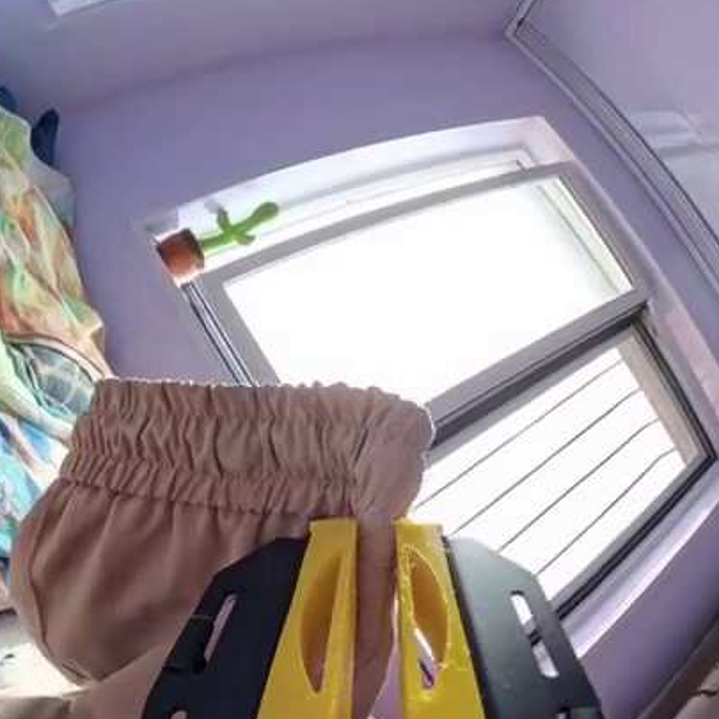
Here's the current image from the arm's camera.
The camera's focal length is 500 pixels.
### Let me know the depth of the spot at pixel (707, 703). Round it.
1.0 meters

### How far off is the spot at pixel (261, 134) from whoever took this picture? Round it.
1.5 meters

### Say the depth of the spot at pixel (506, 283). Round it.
1.6 meters

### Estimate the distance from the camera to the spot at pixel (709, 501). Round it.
1.5 meters

